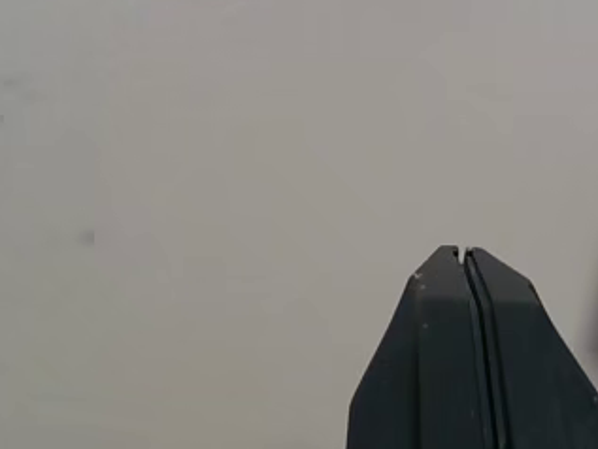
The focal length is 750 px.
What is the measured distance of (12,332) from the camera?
8.21 inches

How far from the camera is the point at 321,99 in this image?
23.5cm

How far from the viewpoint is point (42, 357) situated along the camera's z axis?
0.201 meters

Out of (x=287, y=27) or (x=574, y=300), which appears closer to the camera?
(x=574, y=300)

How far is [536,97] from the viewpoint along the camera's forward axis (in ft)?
0.699

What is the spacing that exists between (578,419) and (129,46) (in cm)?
22.8

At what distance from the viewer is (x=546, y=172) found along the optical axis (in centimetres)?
19.6

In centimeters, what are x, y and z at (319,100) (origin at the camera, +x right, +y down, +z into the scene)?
(0.7, -3.9, 23.5)

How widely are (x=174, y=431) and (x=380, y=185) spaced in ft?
0.276

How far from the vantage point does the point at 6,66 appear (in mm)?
283

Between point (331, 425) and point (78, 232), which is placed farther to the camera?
point (78, 232)

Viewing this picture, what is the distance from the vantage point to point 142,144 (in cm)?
24.2

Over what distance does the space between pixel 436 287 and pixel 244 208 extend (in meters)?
0.115

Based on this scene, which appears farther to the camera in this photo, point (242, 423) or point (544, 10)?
point (544, 10)

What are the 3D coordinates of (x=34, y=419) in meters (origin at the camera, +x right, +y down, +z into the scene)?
(-0.064, 0.048, 0.191)

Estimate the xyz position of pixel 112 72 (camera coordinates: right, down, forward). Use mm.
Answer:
(-64, -53, 267)

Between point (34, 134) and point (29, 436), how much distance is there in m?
0.108

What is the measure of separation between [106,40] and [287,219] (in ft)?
0.382

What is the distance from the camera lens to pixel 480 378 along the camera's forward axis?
0.090 metres

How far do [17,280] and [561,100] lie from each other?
0.537 ft

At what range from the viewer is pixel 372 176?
211 millimetres
